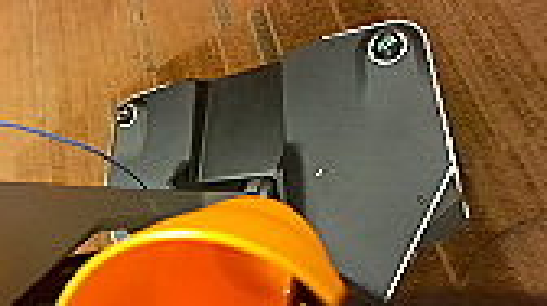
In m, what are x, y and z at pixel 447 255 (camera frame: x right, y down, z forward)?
(0.363, 0.214, 0.610)

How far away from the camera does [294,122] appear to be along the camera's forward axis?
472 mm

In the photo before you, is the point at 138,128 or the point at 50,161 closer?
the point at 138,128

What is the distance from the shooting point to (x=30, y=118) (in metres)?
1.296

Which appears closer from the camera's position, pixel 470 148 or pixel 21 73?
pixel 470 148

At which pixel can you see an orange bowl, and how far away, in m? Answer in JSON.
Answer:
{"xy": [203, 262], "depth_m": 0.148}

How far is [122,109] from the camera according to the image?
2.148 ft

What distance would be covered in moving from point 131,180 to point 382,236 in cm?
49.3

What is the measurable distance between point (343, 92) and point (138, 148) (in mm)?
442

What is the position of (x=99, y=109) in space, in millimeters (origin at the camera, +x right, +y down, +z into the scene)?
(-662, -168, 1123)

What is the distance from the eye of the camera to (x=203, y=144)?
1.874ft

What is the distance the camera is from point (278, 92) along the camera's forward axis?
0.549 meters

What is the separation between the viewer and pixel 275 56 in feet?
2.783

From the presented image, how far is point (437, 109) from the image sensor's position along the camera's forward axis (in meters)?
0.390

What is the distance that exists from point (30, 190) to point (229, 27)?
33.98 inches

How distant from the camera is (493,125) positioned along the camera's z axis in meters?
0.616

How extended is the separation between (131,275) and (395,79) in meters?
0.415

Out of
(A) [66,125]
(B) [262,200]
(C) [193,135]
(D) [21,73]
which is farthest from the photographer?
(D) [21,73]
